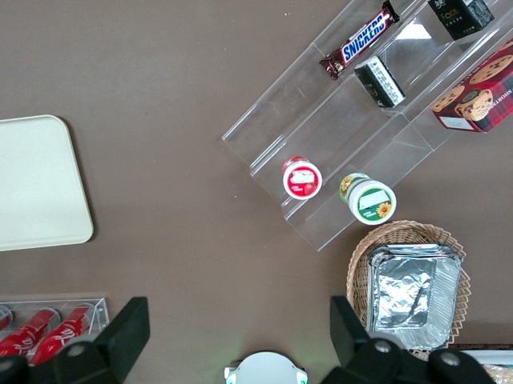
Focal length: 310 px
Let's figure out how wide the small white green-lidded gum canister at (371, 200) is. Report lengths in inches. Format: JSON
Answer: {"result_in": 2.1}
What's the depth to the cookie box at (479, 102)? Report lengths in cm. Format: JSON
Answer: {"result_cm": 35.2}
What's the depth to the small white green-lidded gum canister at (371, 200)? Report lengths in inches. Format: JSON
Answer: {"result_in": 15.0}
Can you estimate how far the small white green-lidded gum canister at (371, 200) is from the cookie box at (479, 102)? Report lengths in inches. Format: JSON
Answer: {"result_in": 6.5}
